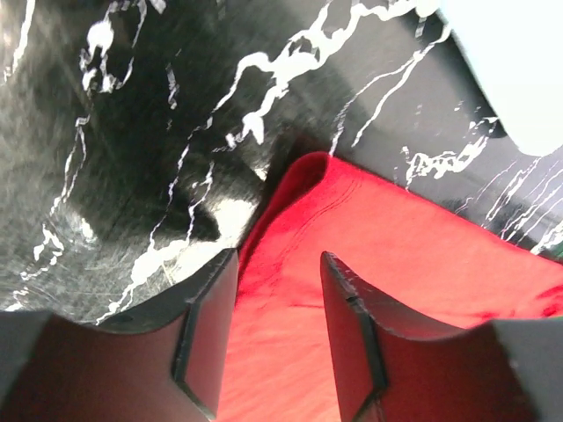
What's the lateral misalignment of the red cloth at (427, 257) relative to the jaws? No need to be exact. Use a full sentence.
Answer: The horizontal offset in the image from the tool tip to the red cloth at (427, 257) is 0.11 m right.
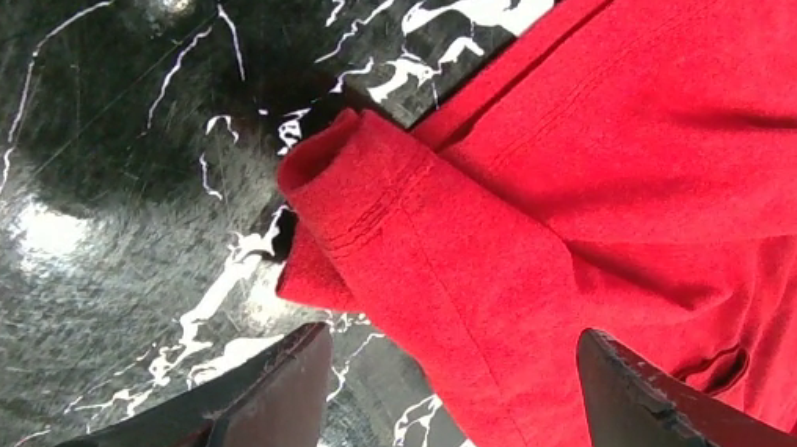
What's the lateral misalignment of the red cloth at (670, 176) relative to the jaws? No need to be exact. Use a full sentence.
Answer: The horizontal offset in the image from the tool tip to the red cloth at (670, 176) is 0.08 m right.
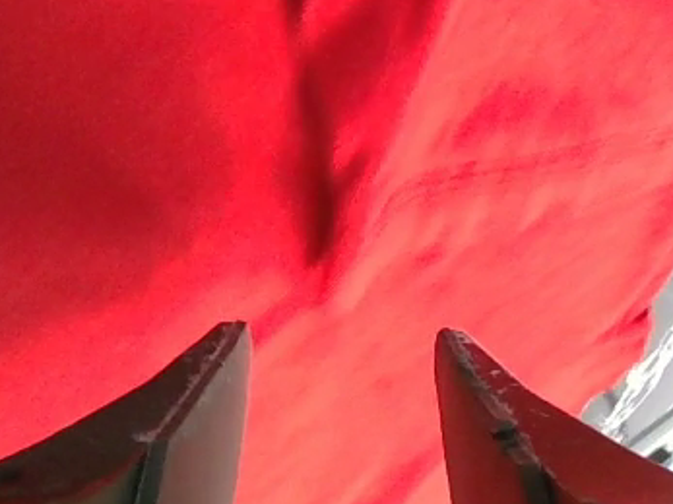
What's the lateral misalignment of the red cloth at (119, 63) relative to the jaws? No need to be exact. Use a full sentence.
Answer: The horizontal offset in the image from the tool tip to the red cloth at (119, 63) is 0.04 m left.
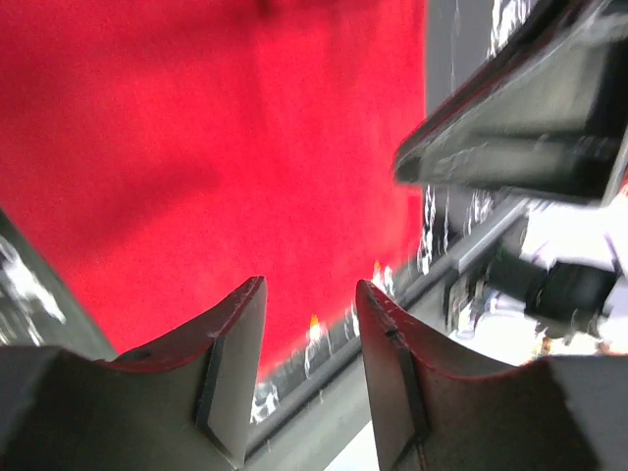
What's the lateral misalignment of the red cloth at (194, 146) relative to the jaws? No need to be exact. Use a full sentence.
Answer: The horizontal offset in the image from the tool tip to the red cloth at (194, 146) is 0.05 m left.
